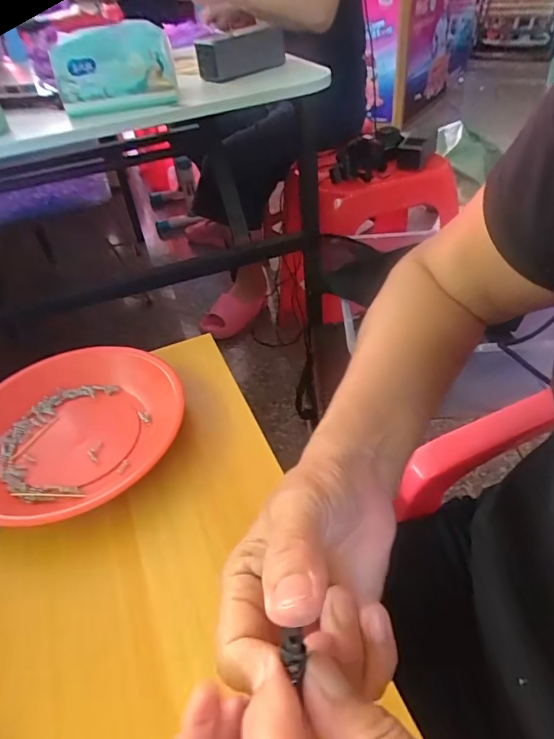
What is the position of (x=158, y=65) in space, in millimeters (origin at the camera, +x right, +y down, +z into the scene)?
(-152, -391, 623)

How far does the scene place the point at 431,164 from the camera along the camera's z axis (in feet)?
3.245

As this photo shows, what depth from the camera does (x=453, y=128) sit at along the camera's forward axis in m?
1.523

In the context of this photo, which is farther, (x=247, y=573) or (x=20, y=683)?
(x=20, y=683)

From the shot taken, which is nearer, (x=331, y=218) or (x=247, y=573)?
(x=247, y=573)

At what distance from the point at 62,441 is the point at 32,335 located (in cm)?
122.4

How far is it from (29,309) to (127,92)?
1.030 metres

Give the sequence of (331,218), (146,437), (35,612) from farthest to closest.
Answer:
(331,218), (146,437), (35,612)

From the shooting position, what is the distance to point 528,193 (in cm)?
26.5

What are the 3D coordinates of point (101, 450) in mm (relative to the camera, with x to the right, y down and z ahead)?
(-153, 71, 422)

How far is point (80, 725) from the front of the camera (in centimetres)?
26.7

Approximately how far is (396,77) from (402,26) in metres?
0.194

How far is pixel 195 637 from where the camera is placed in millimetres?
292

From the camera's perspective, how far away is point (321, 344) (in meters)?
0.783

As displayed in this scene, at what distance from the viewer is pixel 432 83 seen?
8.009 feet

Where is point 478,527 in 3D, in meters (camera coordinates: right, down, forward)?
(0.159, 0.125, 0.384)

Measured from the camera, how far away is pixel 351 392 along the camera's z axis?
0.310 metres

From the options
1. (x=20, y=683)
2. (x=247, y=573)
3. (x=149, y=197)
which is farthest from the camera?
(x=149, y=197)

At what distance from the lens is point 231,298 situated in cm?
136.9

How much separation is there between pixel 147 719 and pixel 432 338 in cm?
28.6

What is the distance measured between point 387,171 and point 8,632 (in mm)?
967

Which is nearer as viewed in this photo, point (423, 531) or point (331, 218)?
point (423, 531)

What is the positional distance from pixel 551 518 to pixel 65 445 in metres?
0.382
